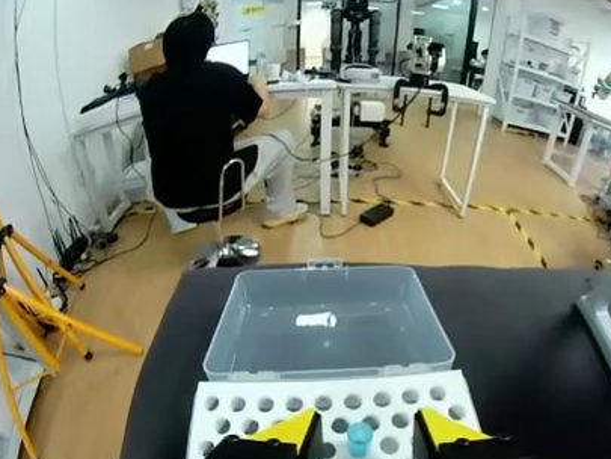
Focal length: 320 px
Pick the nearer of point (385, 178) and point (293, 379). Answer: The closer one is point (293, 379).
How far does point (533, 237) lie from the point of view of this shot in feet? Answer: It's 5.2 feet away.
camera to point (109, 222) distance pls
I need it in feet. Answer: Around 6.4 feet.
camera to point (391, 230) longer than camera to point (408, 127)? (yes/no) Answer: No.
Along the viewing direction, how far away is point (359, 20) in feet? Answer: Maybe 7.6 feet.
